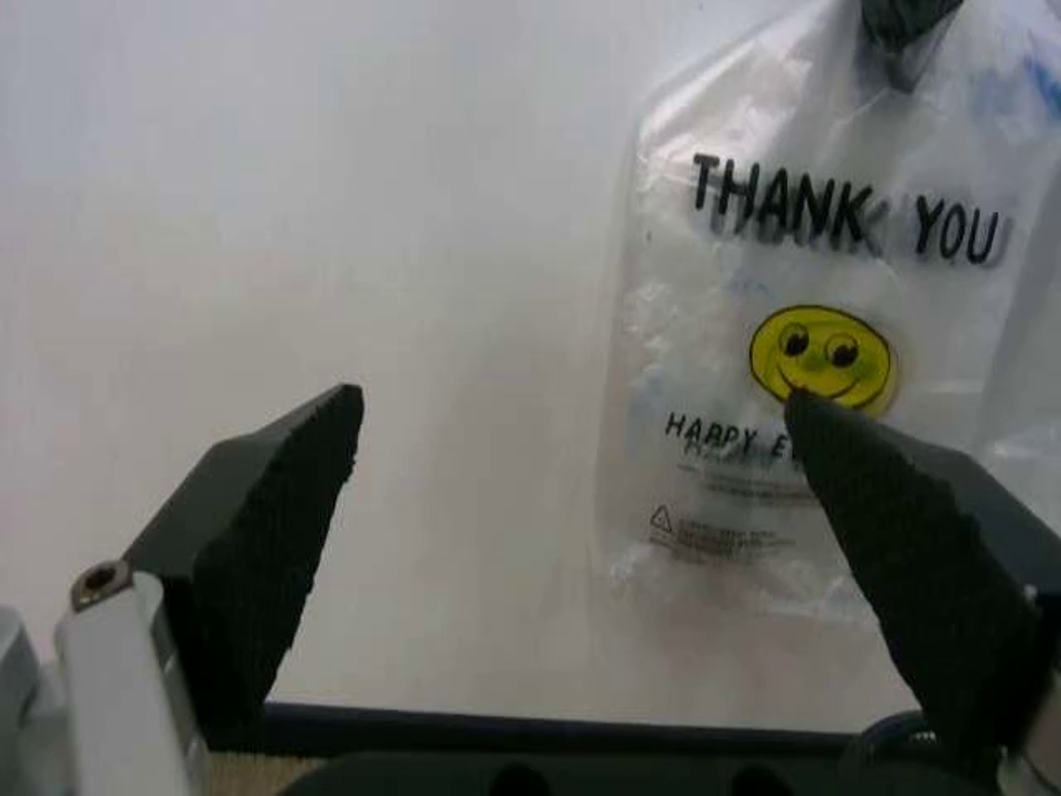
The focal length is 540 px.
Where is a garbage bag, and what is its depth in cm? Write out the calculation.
Location: (813, 332)
Edges: (618, 278), (1011, 316)
Size in pixels = sqrt((1011 - 618)**2 + (316 - 278)**2) = 395 px
Physical size ~ 30.5 cm
Distance from the camera = focal length * physical size / size in pixels = 540 * 30.5 / 395 = 41.7 cm
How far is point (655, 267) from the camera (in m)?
0.420
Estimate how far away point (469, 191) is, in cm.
43.1
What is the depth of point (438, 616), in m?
0.530
